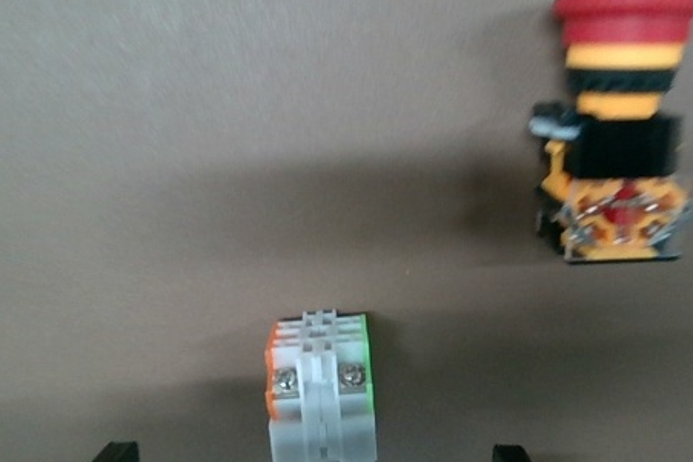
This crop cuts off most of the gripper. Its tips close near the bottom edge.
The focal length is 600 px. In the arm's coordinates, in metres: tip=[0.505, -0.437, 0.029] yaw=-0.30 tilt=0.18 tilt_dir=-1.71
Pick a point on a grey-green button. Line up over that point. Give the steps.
Grey-green button: pixel (320, 418)
Spot straight below the gripper: (317, 457)
Offset right in the image ≈ 0.001 m
Offset up in the image ≈ 0.013 m
Image right, in the arm's axes = (cos(yaw), sin(yaw)) = (cos(-0.30), sin(-0.30)) = (0.955, -0.296)
Image up, in the arm's axes = (-sin(yaw), cos(yaw)) = (0.296, 0.955)
Move = offset right · image right + offset up · image up = 0.001 · (0.955, -0.296) + 0.013 · (0.296, 0.955) = (0.005, 0.012) m
Target = tip + move = (0.505, -0.437) + (0.005, 0.012) = (0.510, -0.425) m
Length of the move = √(0.005² + 0.012²) = 0.013 m
Lined up to begin with (within 0.02 m)? 0.013 < 0.02, so yes
